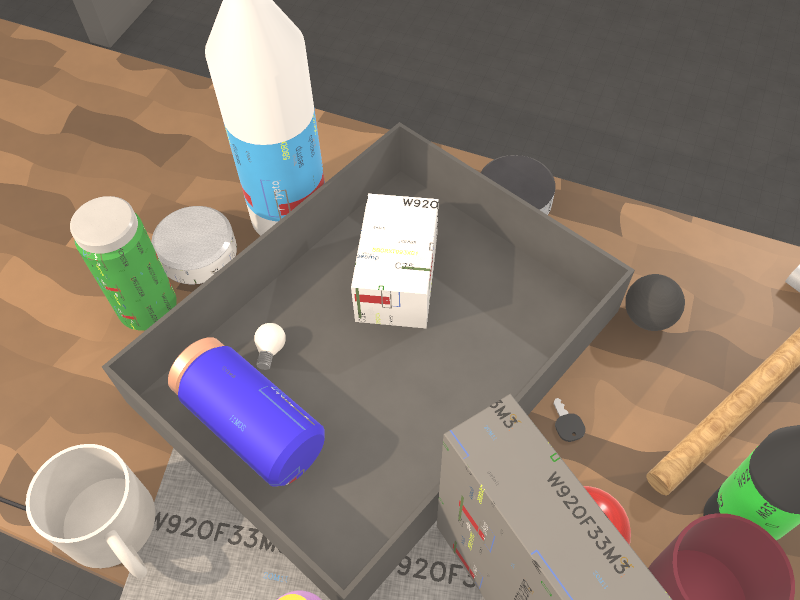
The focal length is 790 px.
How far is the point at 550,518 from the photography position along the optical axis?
49.6cm

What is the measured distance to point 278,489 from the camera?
2.357 feet

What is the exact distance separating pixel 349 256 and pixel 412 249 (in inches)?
4.02

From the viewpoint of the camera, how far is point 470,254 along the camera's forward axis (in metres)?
0.86

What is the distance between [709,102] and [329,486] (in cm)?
155.5

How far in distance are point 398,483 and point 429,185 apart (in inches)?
13.74

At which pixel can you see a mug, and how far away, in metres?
(88, 503), 0.713 metres

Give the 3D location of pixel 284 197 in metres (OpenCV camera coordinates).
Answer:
(-0.118, -0.104, 0.808)

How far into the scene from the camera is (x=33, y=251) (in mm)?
873

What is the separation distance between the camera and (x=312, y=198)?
31.89 inches

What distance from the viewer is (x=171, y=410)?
76.2 centimetres

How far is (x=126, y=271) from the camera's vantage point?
0.73 metres

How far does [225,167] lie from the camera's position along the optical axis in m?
0.94

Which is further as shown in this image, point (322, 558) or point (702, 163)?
point (702, 163)

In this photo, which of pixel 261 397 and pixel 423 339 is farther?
pixel 423 339

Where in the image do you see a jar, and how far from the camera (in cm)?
(246, 411), 68.7 cm

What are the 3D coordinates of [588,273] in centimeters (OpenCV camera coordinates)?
(19.1, -2.7, 80.2)

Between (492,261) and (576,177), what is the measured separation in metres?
0.99

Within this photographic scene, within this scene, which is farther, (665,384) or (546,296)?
(546,296)
